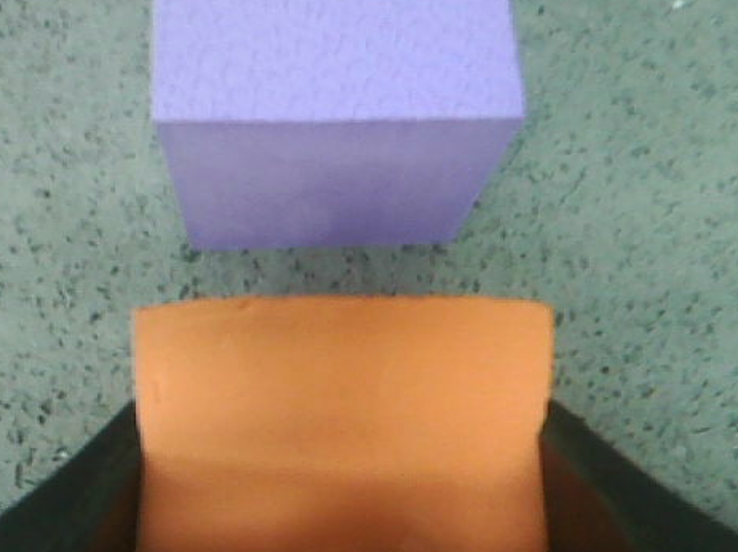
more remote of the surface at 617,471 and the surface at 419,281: the surface at 419,281
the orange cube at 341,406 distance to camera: 107 mm
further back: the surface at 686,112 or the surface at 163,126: the surface at 686,112
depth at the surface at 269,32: 129 mm
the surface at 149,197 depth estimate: 180 mm
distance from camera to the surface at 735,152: 200 mm
